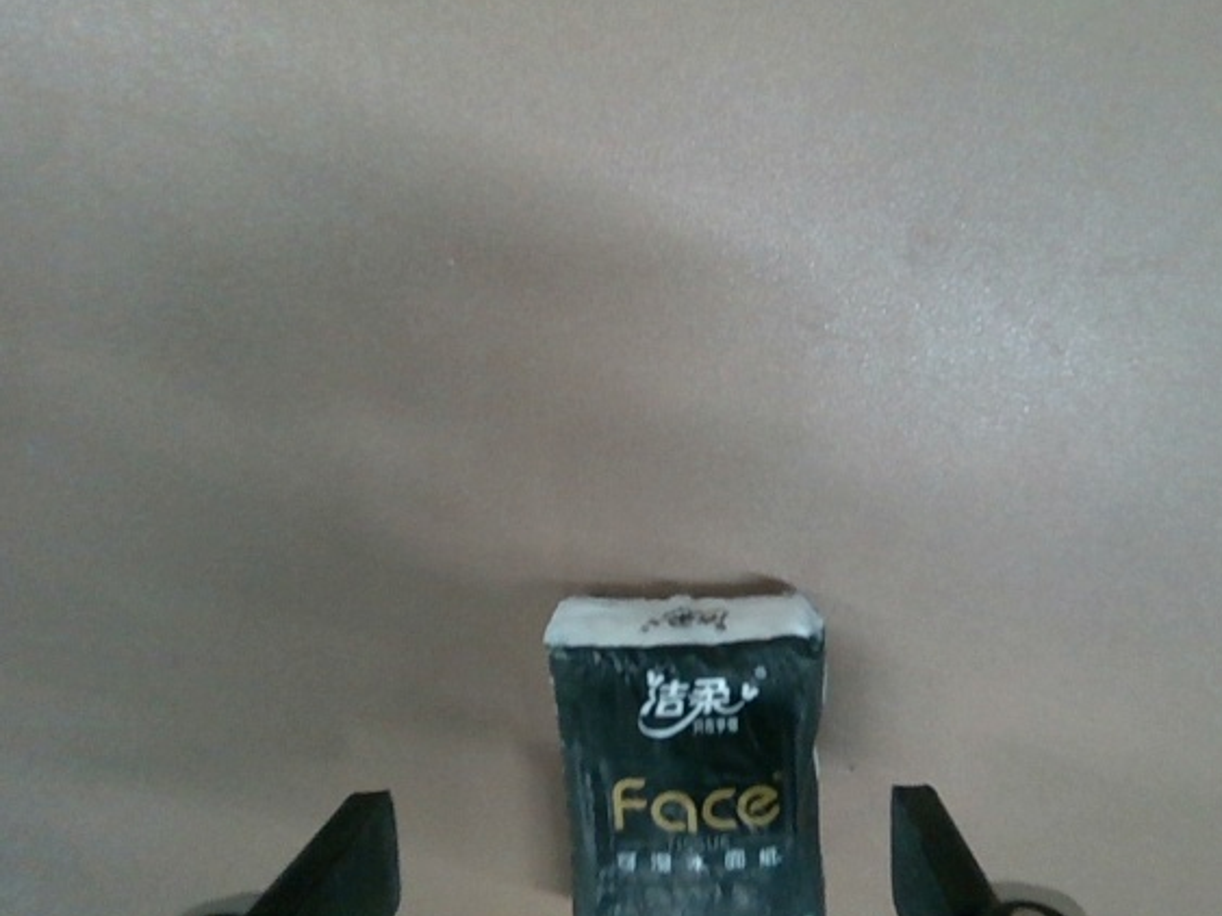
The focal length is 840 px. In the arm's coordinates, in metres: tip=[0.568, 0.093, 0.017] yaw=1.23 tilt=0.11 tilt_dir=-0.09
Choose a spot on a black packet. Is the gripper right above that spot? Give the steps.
Black packet: pixel (689, 804)
Where the gripper would land: (644, 804)
Offset right in the image ≈ 0.008 m
Offset up in the image ≈ 0.006 m
Image right, in the arm's axes = (cos(yaw), sin(yaw)) = (cos(1.23), sin(1.23)) = (0.334, 0.942)
Image up, in the arm's axes = (-sin(yaw), cos(yaw)) = (-0.942, 0.334)
Move = offset right × image right + offset up × image up = 0.008 × (0.334, 0.942) + 0.006 × (-0.942, 0.334) = (-0.003, 0.010) m
New position = tip + move = (0.568, 0.093) + (-0.003, 0.010) = (0.565, 0.103) m
Distance to move = √((-0.003)² + 0.010²) = 0.010 m
Lined up (within 0.02 m)? 0.010 < 0.02, so yes
